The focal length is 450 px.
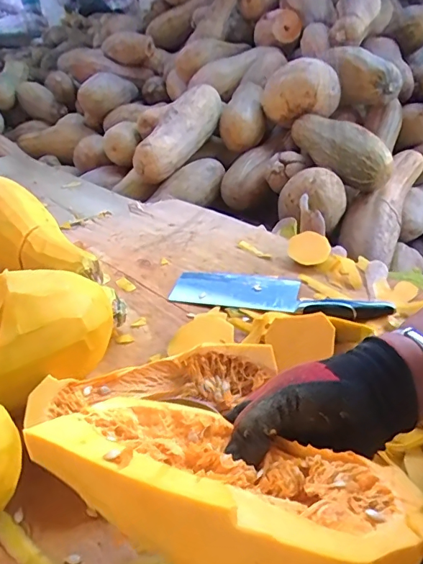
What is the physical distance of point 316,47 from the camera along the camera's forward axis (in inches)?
53.46

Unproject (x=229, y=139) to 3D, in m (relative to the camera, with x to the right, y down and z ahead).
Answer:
(0.046, -0.357, 1.132)

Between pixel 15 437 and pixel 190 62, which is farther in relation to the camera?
pixel 190 62

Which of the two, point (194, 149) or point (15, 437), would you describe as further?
point (194, 149)

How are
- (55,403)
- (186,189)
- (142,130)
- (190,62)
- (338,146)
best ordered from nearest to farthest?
(55,403)
(338,146)
(186,189)
(142,130)
(190,62)

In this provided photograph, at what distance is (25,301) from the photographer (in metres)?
0.407

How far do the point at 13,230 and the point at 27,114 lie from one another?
1597 mm

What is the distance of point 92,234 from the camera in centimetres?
81.0

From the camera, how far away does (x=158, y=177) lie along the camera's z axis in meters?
1.100

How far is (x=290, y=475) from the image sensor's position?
27.9 cm

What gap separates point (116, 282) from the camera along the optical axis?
66.6 cm

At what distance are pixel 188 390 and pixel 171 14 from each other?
2017 mm

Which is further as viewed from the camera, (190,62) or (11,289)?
(190,62)

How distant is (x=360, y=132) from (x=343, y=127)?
0.036 m

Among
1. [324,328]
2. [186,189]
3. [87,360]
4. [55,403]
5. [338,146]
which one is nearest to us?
[55,403]

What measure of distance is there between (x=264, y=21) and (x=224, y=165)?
2.377ft

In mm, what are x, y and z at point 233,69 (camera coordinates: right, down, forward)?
(69, -673, 1436)

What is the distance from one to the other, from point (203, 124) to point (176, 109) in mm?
76

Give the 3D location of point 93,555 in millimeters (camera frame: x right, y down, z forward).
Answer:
(-93, 215, 355)

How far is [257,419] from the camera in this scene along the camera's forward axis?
0.296 m

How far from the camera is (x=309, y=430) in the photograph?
303 millimetres

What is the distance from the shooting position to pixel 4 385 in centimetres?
39.8

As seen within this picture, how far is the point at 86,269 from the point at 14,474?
29.5 centimetres
